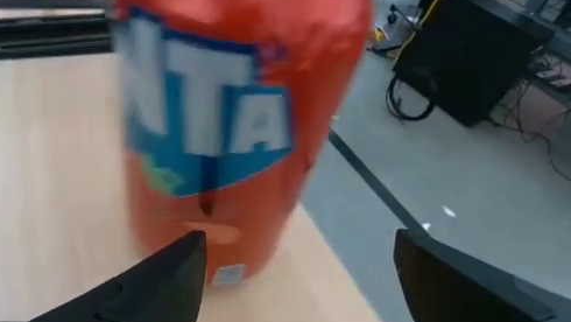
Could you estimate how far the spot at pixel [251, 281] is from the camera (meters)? Depth: 0.16 metres.
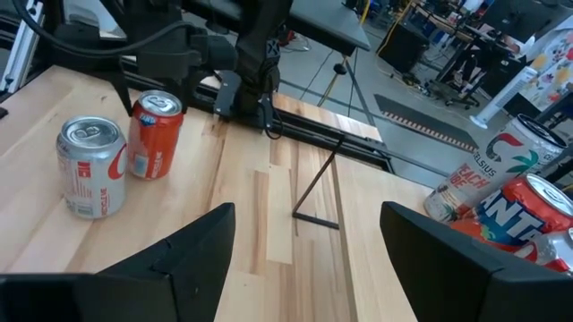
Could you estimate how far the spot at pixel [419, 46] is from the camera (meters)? Depth: 3.94 metres.
